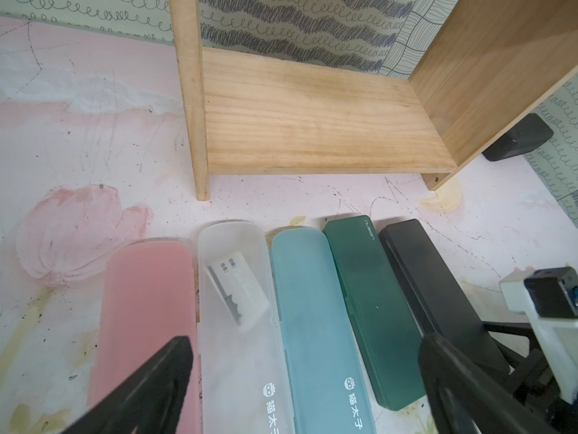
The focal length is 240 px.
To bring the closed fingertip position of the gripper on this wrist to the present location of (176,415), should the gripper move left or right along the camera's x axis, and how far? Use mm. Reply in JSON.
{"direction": "left", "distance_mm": 46}

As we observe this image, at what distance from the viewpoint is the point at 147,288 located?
243mm

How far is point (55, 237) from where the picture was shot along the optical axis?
26.1cm

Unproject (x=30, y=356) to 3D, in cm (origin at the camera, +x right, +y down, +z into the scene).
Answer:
(-21.1, 10.7, 21.7)

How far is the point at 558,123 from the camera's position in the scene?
1.817ft

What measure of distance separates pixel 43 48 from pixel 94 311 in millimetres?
374

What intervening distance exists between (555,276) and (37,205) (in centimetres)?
48.5

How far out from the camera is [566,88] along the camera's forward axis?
536 mm

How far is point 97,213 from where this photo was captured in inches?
11.05

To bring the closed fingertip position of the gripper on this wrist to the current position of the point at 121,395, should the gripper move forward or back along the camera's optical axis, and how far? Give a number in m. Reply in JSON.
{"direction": "back", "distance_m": 0.027}

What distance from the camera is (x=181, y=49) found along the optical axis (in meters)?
0.161

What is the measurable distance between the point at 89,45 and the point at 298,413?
54.6 cm

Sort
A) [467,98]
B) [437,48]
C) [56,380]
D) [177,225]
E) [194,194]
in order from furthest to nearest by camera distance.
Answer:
1. [437,48]
2. [467,98]
3. [194,194]
4. [177,225]
5. [56,380]

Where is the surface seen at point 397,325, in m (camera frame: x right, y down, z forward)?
(0.124, 0.115, 0.270)

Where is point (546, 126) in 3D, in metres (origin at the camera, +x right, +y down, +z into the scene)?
(0.609, -0.200, 0.528)

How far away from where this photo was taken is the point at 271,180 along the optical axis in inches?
13.94

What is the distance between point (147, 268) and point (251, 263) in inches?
3.92

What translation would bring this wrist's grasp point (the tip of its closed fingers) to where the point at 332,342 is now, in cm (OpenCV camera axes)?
(4.0, 7.5, 16.0)

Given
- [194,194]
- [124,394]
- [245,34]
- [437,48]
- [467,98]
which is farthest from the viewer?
[245,34]

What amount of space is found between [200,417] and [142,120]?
1.113 feet

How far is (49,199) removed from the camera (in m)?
0.277

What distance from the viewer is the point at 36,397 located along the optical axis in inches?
8.16

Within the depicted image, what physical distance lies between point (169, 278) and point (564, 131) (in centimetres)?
88.3

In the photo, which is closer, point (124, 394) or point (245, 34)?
point (124, 394)

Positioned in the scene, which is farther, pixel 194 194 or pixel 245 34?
pixel 245 34

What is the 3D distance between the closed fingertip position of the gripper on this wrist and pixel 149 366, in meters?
0.053

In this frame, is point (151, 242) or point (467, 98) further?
point (467, 98)
